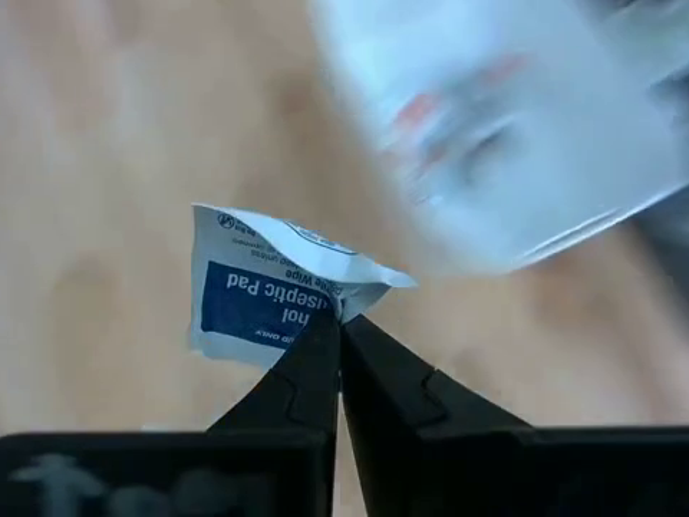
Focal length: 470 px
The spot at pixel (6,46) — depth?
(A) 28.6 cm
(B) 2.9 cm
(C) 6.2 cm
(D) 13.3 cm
A
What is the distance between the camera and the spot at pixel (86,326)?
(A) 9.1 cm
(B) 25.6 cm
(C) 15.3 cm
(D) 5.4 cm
B
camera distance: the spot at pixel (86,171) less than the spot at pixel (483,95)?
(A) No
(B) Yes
B
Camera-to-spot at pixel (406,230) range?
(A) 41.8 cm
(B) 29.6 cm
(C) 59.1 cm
B
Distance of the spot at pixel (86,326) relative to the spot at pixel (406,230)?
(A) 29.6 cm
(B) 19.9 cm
B
